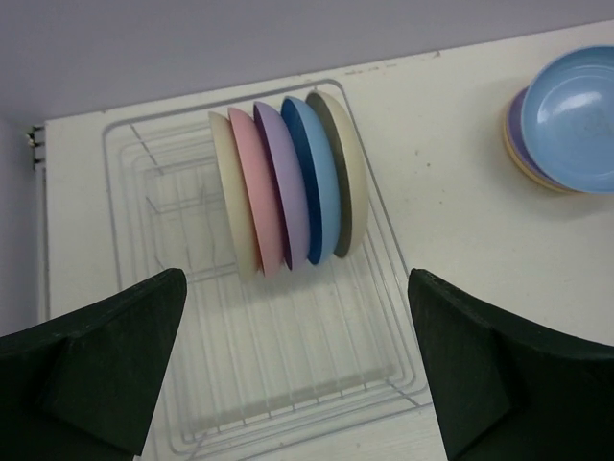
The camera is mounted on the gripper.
**the spot at 148,356 or the spot at 244,328 nearer to camera**
spot at 148,356

**which is nearer, the spot at 423,130 or the spot at 235,400**
spot at 235,400

**Compare the depth of the spot at 29,100 and the spot at 594,35; which is closer to the camera?**
spot at 29,100

**Where along the depth axis is the spot at 316,82, counting from the camera in centimeters? Digits only.**
61.1

**If you stretched a string from the spot at 594,35 straight to the spot at 235,400, how long would it be in centimeters? Digits only.**
84.4

**How long would a straight line from the spot at 29,100 to the spot at 244,328 be in centimeters? Digits only.**
45.1

